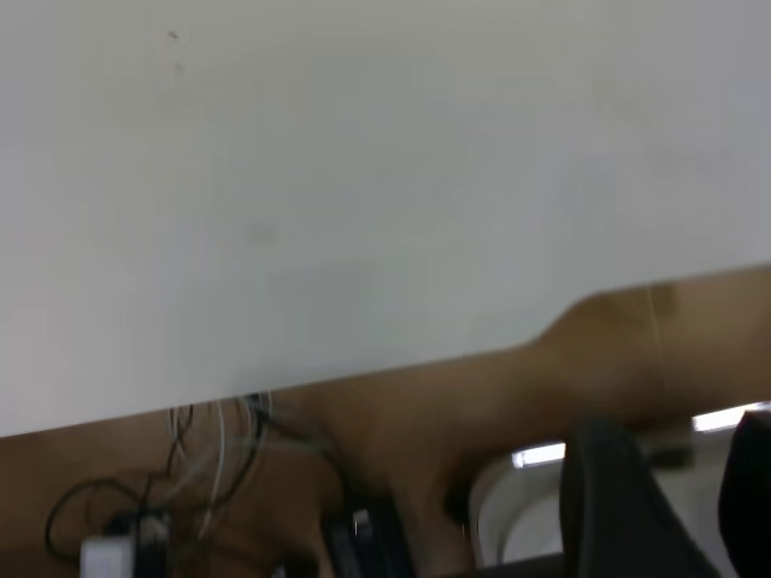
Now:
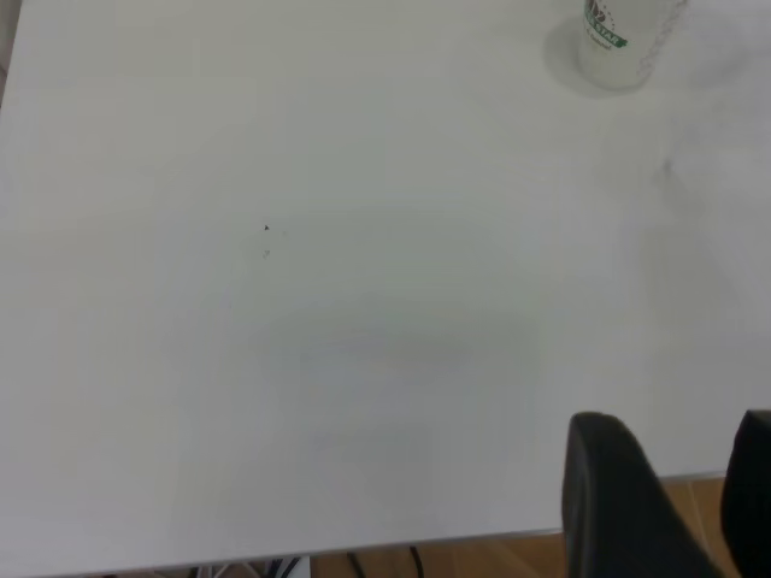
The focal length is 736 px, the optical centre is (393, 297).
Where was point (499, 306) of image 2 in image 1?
[445, 120]
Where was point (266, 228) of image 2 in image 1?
[174, 36]
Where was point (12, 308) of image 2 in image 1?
out of view
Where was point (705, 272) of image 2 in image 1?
[666, 62]
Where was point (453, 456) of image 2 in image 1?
[405, 287]
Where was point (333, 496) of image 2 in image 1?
[289, 336]
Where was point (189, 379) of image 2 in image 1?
[120, 228]
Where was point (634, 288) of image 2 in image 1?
[589, 87]
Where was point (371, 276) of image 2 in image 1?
[302, 93]
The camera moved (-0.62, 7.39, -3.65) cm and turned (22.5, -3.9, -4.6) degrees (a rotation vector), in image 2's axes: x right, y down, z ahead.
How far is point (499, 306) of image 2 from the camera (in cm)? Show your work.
Same point in image 1: (445, 120)
Lens distortion: small
Corrected for the turn = (445, 120) rotated by (-22.5, 3.9, 4.6) degrees = (497, 420)
Parallax in y = 420 - 306 = 114 px
Pixels from centre = 420 - 297 = 123 px
Depth = (focal length × move down - pixels from centre × move ahead) / parallax = (736 × 7.39 - 123 × (-3.65)) / 114 = (5439.04 - (-448.95)) / 114 = 5887.99 / 114 = 51.6 cm
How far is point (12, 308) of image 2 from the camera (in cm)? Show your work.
Same point in image 1: out of view, so can't triangulate
Depth ≈ 53.1 cm
